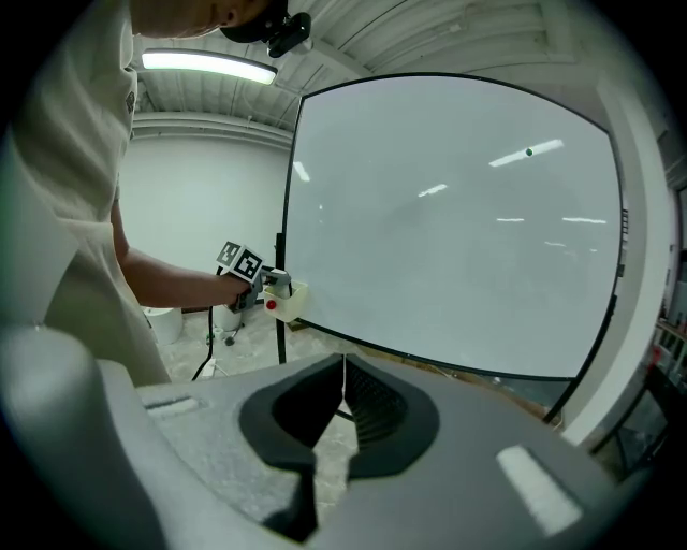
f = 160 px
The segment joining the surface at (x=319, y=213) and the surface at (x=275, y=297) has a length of 11 in.
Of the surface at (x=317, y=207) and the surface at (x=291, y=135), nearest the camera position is the surface at (x=317, y=207).
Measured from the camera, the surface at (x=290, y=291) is 19 in away.
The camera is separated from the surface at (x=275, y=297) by 19 in.
